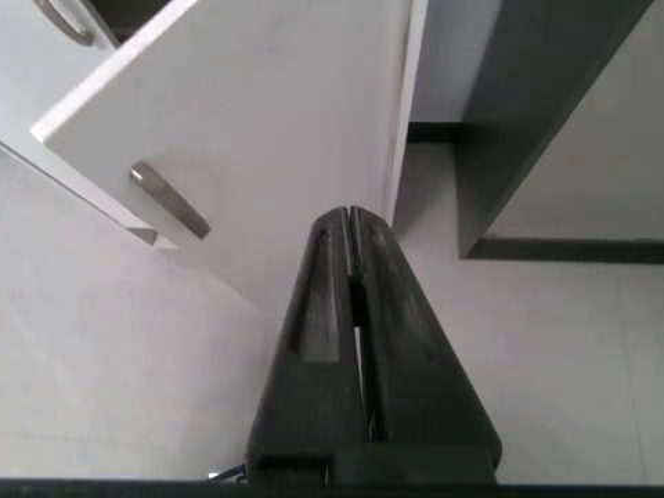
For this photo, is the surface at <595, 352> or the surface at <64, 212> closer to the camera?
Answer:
the surface at <595, 352>
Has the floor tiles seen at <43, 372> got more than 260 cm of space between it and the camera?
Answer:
nope
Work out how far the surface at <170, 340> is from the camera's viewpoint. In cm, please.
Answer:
roughly 104.3 cm
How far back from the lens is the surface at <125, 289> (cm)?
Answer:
roughly 108.1 cm
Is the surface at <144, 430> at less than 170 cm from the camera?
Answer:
yep
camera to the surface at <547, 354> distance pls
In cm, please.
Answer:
roughly 94.9 cm
